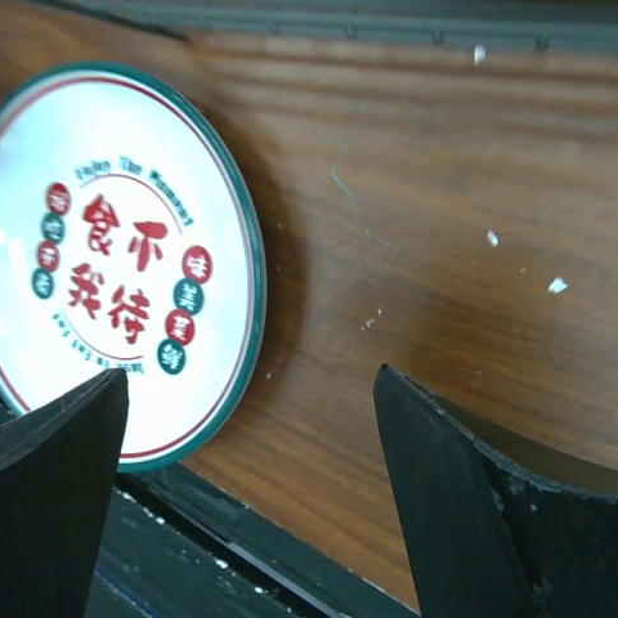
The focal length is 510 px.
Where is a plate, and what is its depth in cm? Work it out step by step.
Position in the image: (111, 251)
Edges: (87, 65), (135, 470)
Size in the image = √((135 − 87)² + (470 − 65)²) = 408 px
True size ≈ 19.2 cm
Depth = focal length × true size / size in the image = 510 × 19.2 / 408 = 24.0 cm
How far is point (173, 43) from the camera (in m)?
0.230
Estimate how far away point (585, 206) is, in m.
0.169
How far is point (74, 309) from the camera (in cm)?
27.9
